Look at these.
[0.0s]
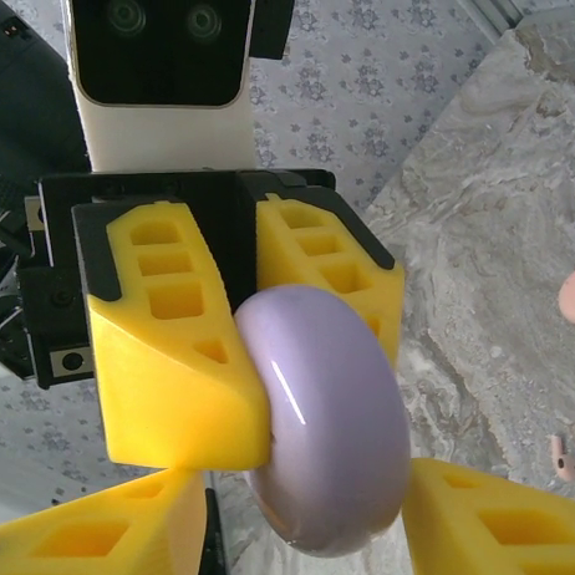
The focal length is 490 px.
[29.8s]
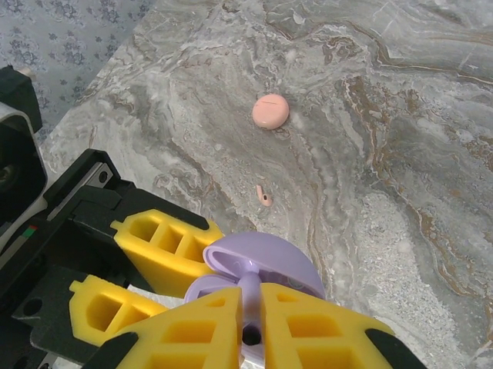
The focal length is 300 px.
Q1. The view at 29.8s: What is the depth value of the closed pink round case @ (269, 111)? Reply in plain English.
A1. From where the picture was taken, the closed pink round case @ (269, 111) is about 15.4 in away.

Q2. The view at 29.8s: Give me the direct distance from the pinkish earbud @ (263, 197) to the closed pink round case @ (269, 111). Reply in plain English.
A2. The straight-line distance between the pinkish earbud @ (263, 197) and the closed pink round case @ (269, 111) is 4.5 in.

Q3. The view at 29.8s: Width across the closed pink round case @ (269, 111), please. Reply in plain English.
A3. From the image, the width of the closed pink round case @ (269, 111) is estimated at 1.9 in.

